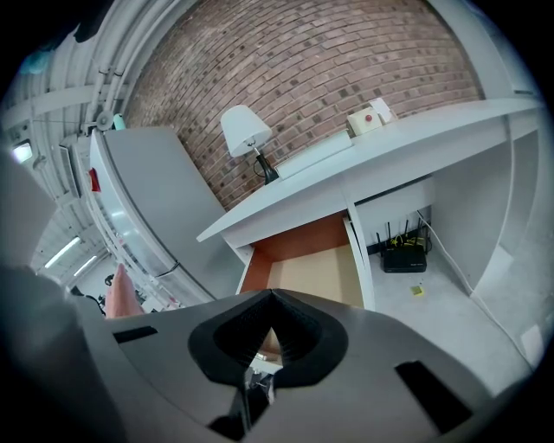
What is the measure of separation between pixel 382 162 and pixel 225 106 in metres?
0.85

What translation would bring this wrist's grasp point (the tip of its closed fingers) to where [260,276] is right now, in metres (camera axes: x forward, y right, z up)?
(0.251, -0.039, -0.097)

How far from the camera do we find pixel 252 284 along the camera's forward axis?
1.075ft

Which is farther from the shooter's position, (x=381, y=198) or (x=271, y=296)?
(x=381, y=198)

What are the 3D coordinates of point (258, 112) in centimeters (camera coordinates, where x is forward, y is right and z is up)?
(56.5, -9.5, 60.0)

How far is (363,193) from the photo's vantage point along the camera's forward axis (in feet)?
0.61

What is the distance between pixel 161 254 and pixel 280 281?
0.49 metres

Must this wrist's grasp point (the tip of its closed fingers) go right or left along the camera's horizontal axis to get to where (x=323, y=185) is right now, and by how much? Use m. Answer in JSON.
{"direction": "right", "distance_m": 0.083}

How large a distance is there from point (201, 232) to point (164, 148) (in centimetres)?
56.1

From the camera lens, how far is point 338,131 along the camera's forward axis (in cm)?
52.8

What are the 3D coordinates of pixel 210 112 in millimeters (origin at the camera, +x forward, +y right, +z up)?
(601, -401, 689)

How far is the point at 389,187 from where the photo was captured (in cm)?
16.7

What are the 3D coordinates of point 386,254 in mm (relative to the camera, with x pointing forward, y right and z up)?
(635, 662, -184)

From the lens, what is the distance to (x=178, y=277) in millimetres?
462

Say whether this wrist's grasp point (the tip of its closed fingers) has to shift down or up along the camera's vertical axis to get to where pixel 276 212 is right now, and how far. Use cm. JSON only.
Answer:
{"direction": "up", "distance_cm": 7.6}

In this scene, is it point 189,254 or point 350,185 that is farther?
point 189,254

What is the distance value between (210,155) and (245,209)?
78.4 centimetres

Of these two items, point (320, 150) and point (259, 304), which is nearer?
point (259, 304)

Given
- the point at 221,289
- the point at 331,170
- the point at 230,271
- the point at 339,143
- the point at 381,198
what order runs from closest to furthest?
the point at 331,170 < the point at 339,143 < the point at 381,198 < the point at 221,289 < the point at 230,271

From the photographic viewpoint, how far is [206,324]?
0.05 metres

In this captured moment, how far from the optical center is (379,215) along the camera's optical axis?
587 mm

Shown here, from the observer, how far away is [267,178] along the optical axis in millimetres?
548

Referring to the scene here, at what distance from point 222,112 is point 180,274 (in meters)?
0.89

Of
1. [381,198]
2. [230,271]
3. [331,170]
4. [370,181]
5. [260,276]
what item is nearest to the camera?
[331,170]

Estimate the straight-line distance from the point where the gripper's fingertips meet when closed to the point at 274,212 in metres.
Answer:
0.16

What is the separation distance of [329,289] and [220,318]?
28.0 centimetres

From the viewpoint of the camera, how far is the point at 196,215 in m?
0.66
